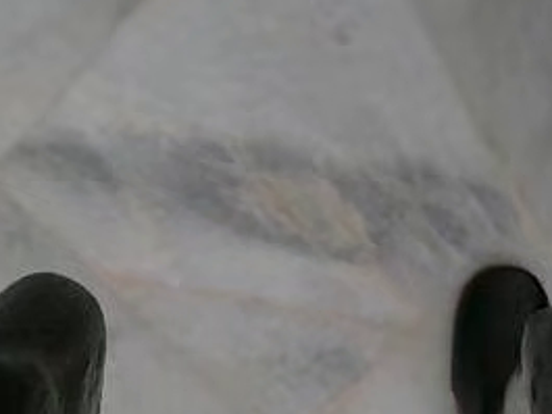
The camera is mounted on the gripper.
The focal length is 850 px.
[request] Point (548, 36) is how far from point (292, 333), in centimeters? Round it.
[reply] Just about 29 centimeters.
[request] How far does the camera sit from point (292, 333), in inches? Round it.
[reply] Close to 25 inches.
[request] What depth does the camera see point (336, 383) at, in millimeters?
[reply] Approximately 622 millimeters.
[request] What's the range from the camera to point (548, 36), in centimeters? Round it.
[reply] That's 62 centimeters.
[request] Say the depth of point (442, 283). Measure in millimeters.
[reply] I'd say 621 millimeters.
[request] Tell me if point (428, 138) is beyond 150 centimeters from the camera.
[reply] No
